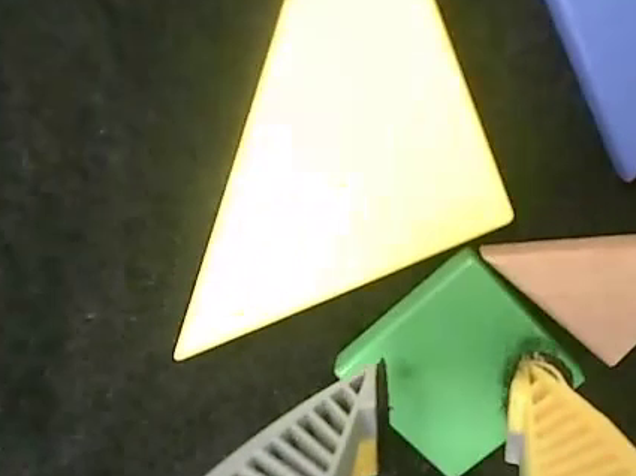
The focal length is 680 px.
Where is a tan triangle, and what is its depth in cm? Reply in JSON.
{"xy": [608, 285], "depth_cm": 12.4}
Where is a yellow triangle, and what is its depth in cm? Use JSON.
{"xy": [353, 156], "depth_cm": 11.6}
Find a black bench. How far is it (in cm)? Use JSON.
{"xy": [77, 113], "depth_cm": 11.8}
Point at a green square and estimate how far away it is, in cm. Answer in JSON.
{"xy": [451, 345], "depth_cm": 12.5}
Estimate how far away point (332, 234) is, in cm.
12.1
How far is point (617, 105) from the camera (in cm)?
11.5
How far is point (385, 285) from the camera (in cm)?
12.8
